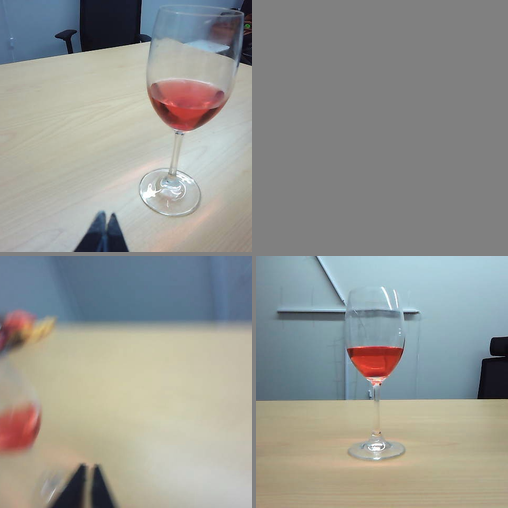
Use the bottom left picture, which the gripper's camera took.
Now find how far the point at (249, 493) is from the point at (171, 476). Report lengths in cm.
9.1 centimeters.

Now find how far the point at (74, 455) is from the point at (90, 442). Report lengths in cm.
3.6 centimeters.

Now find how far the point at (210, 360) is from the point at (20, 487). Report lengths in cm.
47.9 centimeters.

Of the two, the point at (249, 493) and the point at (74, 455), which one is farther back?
The point at (74, 455).

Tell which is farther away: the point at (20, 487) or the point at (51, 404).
The point at (51, 404).

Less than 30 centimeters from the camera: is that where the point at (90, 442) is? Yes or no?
No.

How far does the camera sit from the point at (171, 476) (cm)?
32.4 centimeters.

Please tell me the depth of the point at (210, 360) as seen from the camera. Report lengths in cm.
58.8 centimeters.

